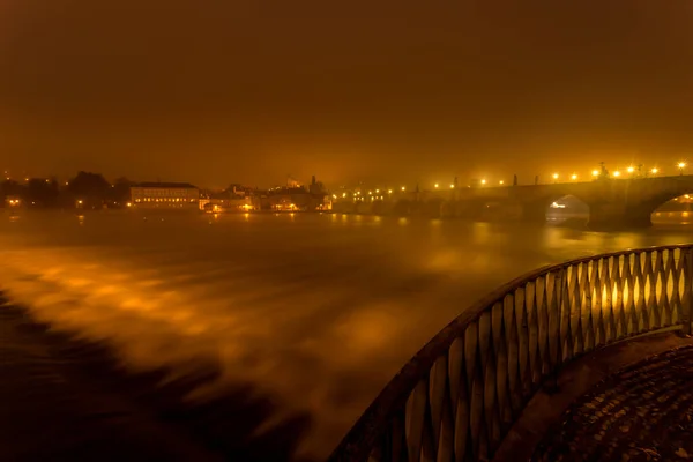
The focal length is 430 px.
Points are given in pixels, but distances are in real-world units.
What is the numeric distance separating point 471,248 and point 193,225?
47.6 m

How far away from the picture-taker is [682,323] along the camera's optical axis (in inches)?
282

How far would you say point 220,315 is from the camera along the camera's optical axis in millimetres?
13883

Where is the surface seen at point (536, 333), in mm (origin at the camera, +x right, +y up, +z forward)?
(2339, -1259, 5355)

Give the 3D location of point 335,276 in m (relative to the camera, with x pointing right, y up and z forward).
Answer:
(-0.55, -2.28, 21.77)

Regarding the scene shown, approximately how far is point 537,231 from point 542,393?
186 feet

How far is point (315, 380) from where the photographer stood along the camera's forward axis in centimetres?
877

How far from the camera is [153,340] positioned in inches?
447

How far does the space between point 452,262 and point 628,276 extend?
2016 cm

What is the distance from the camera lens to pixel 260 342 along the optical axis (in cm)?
1118

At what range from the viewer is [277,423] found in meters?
7.15

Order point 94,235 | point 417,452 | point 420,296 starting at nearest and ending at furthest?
point 417,452 < point 420,296 < point 94,235

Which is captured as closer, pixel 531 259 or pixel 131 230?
pixel 531 259

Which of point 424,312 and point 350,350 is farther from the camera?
point 424,312

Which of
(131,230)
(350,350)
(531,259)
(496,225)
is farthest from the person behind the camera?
(496,225)

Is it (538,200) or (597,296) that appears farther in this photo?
(538,200)

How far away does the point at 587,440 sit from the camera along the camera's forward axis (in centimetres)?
432

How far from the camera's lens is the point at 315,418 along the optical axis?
24.0 ft

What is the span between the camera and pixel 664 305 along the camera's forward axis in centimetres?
744

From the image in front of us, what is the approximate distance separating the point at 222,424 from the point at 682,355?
7001 mm

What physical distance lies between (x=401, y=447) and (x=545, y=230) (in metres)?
62.8

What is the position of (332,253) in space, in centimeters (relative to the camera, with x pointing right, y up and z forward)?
(-106, -165, 3188)

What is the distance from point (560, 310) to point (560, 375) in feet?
2.80
